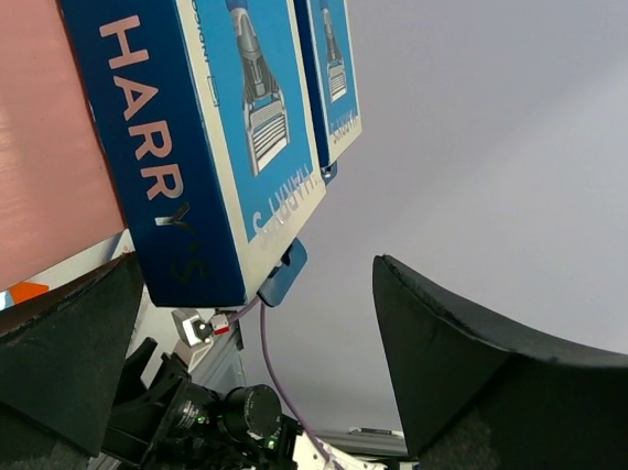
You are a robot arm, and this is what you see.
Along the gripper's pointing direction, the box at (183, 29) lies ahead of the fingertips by 0.9 inches.
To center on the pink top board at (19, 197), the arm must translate left.
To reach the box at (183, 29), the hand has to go left.
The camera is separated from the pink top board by 3.9 inches.
